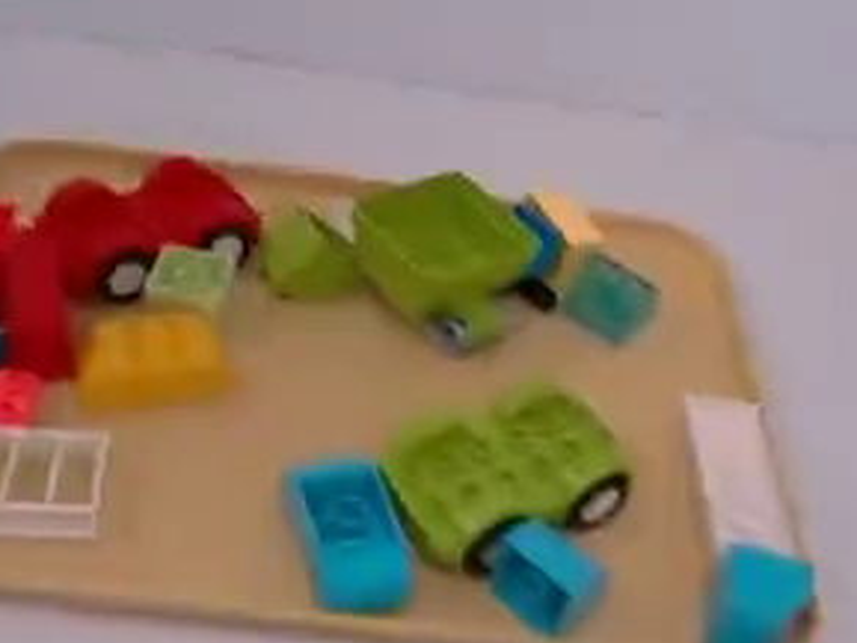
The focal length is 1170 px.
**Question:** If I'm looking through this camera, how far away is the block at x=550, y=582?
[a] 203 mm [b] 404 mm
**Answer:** [b] 404 mm

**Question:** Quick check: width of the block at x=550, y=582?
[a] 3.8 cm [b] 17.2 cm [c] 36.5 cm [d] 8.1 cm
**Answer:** [a] 3.8 cm

